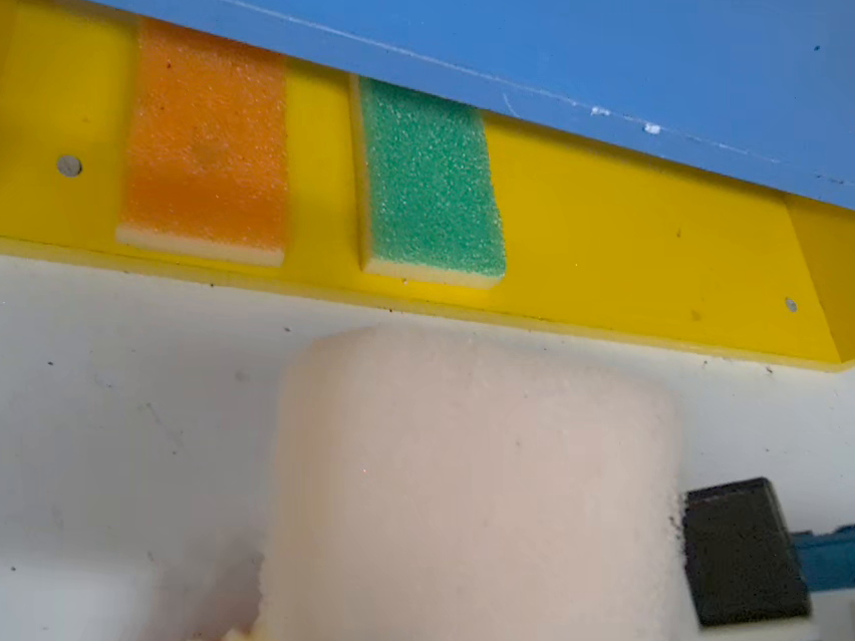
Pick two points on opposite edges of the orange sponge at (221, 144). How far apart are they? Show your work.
Real size: about 6.4 cm
Edges: (129, 134), (285, 151)
Size in pixels = sqrt((285 - 129)^2 + (151 - 134)^2) = 157 px
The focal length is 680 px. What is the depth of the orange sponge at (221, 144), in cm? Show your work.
Distance from the camera = focal length * real size / size in pixels = 680 * 6.4 / 157 = 27.7 cm
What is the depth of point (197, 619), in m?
0.24
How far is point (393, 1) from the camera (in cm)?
19.7
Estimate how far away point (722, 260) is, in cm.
42.5
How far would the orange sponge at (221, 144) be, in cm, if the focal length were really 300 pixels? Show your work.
Distance from the camera = focal length * real size / size in pixels = 300 * 6.4 / 157 = 12.2 cm
